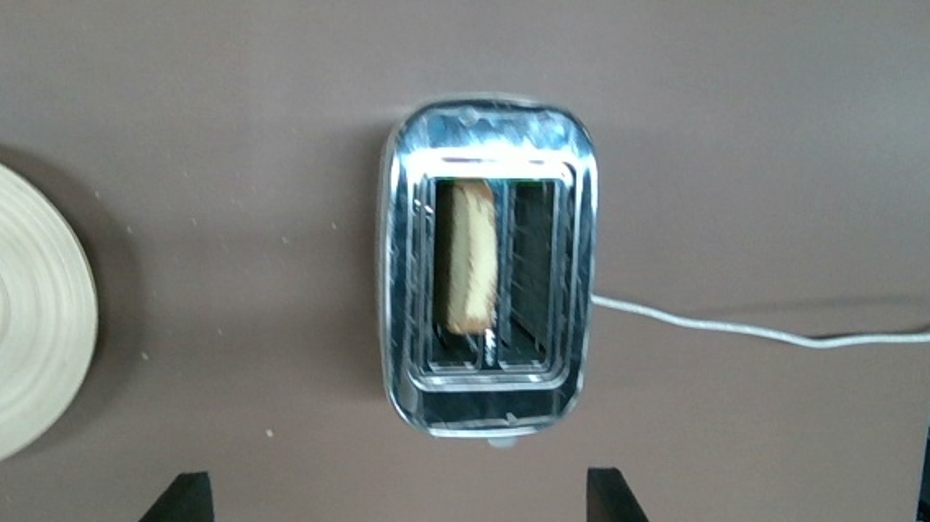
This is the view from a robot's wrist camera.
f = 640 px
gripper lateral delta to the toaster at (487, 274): 4.2cm to the right
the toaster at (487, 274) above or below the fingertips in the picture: above
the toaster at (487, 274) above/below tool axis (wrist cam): 1.6cm up
